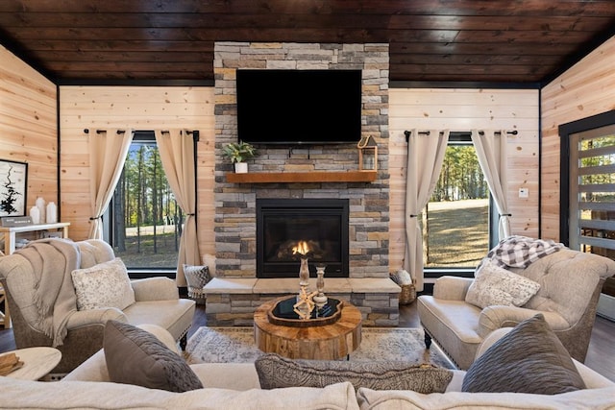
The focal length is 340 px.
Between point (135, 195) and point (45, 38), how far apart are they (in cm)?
201

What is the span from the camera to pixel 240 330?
333cm

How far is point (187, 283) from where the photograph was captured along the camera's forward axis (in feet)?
13.7

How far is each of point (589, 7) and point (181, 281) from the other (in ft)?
17.6

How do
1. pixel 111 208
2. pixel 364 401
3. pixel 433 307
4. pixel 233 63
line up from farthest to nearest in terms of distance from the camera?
pixel 111 208, pixel 233 63, pixel 433 307, pixel 364 401

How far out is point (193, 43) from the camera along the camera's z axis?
148 inches

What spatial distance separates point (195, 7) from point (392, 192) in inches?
121

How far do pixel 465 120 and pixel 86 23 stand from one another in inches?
178

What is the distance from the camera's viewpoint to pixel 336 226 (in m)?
3.91

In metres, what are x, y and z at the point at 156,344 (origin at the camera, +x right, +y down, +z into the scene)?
(-0.52, 0.48, 1.16)

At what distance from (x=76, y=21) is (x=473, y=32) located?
414 cm

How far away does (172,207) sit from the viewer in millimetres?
4652

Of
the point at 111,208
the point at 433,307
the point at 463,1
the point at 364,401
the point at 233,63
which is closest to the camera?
the point at 364,401

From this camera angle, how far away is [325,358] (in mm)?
2004

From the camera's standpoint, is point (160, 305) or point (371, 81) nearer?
point (160, 305)

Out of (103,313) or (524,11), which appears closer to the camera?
(103,313)

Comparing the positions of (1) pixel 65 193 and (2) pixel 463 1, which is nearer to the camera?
(2) pixel 463 1

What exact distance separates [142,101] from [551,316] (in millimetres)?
4799

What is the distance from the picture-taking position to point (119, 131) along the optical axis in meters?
4.34

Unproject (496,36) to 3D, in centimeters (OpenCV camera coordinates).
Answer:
(205, -183, 364)

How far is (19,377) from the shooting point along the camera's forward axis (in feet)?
4.35

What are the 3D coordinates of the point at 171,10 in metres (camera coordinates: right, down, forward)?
(-1.33, -1.90, 3.27)

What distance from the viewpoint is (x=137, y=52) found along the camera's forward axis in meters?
3.87
